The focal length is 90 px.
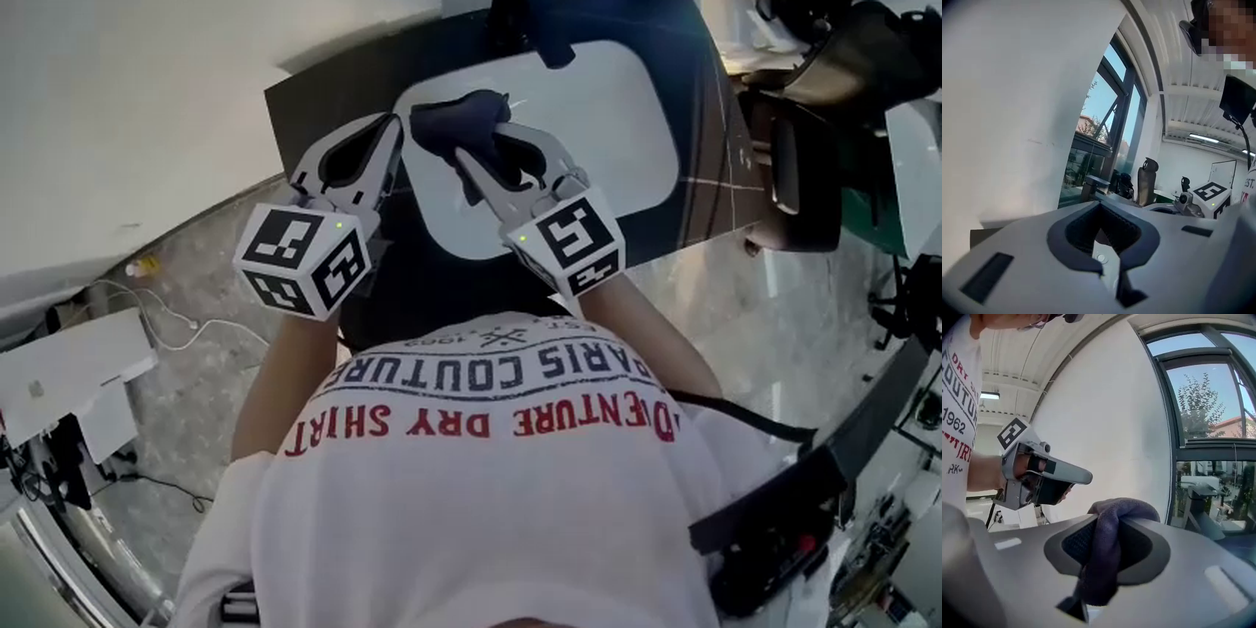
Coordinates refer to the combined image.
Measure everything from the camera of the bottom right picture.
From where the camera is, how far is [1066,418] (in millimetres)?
801

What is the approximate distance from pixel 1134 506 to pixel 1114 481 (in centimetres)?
33.9

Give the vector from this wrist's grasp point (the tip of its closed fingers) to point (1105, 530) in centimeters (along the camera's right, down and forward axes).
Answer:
(-0.1, 1.1, -2.1)

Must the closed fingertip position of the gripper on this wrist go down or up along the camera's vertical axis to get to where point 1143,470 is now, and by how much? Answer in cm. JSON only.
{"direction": "up", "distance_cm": 5.1}

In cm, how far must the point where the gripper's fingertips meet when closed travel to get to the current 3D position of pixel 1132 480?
28.9

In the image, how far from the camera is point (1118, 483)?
1.371 ft

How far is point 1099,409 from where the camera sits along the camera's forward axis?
49.0cm

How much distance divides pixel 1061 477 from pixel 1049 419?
4.836ft

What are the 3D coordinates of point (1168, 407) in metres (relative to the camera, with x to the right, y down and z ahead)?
(0.406, -0.384, 0.391)

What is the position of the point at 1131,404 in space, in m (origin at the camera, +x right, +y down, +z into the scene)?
(0.141, -0.302, 0.344)

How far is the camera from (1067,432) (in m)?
0.76

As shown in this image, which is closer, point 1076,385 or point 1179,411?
point 1179,411

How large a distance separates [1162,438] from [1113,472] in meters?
0.25

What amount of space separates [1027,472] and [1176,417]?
0.73 metres

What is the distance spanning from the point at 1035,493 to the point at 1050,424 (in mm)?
1339

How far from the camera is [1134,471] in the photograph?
35.8 cm

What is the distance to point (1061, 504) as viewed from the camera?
0.91 meters

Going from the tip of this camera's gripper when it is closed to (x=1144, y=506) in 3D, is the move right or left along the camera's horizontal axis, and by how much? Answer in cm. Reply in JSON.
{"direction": "right", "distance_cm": 4.5}

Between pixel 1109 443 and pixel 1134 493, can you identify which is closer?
pixel 1134 493

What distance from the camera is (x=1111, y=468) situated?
0.44 metres

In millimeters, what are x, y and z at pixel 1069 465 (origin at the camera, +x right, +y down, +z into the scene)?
(-44, -8, 139)

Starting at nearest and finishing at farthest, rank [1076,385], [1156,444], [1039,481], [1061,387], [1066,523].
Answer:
1. [1066,523]
2. [1039,481]
3. [1156,444]
4. [1076,385]
5. [1061,387]

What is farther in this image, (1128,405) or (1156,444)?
(1128,405)

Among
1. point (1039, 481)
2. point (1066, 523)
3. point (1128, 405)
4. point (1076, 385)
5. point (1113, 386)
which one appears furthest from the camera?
point (1076, 385)

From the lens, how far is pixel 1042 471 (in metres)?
0.13

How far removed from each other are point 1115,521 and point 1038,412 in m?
3.00

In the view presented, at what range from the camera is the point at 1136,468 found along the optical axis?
350mm
